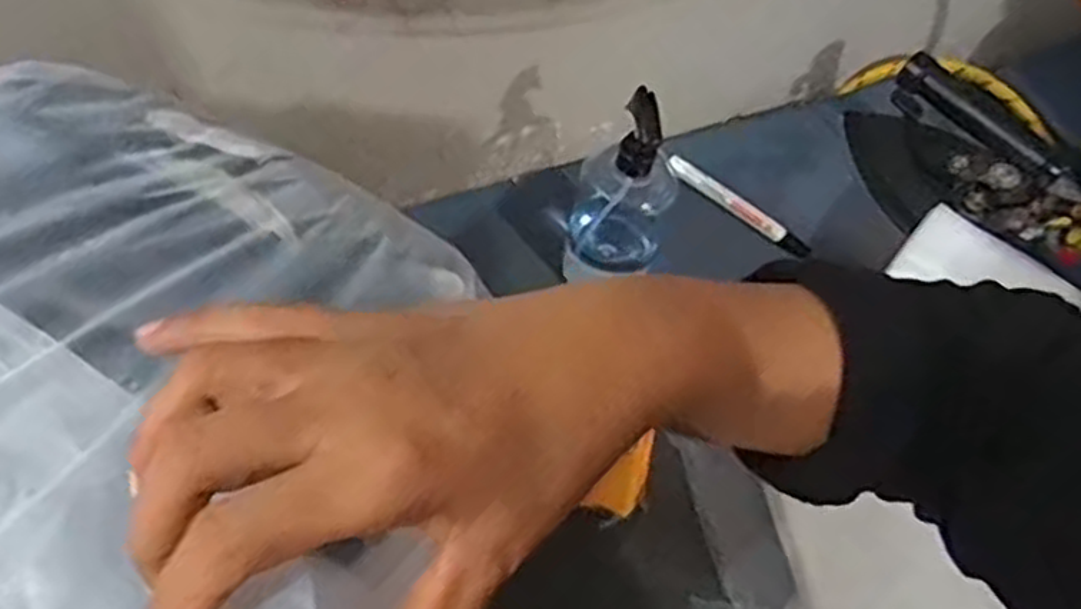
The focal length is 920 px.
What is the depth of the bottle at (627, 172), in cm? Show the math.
Endpoints: (644, 85), (594, 279)
Physical size ≈ 15.1 cm
Apparent size = sqrt((644 - 594)^2 + (279 - 85)^2) = 200 px
Depth = focal length * physical size / apparent size = 920 * 15.1 / 200 = 69.5 cm
